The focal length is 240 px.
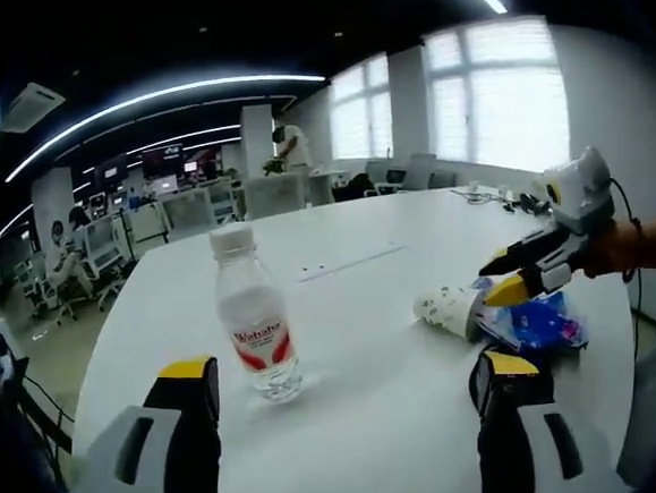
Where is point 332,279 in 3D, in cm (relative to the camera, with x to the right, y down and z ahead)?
(0.8, 6.1, 44.4)

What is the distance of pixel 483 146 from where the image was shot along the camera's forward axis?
1.99 meters

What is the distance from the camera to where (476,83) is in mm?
1753

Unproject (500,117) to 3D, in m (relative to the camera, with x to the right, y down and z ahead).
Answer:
(1.697, -1.337, 1.685)

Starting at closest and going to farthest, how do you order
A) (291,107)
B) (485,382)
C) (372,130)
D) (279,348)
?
(485,382) → (279,348) → (372,130) → (291,107)

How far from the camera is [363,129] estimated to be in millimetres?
3676

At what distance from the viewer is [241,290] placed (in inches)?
6.23

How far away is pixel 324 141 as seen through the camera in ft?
15.75

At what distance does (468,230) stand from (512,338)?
1.788 feet

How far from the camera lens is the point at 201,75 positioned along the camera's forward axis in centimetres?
273.7

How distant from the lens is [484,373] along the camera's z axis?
0.08 meters

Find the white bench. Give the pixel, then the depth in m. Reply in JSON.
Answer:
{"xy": [385, 353], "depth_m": 0.260}

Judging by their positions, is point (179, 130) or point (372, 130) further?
point (179, 130)

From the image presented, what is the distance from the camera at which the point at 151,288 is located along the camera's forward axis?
0.46 metres

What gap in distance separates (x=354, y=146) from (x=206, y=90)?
3.17 m

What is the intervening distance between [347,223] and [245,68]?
13.199 ft

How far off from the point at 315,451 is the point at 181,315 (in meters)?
0.33

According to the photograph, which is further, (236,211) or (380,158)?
(380,158)
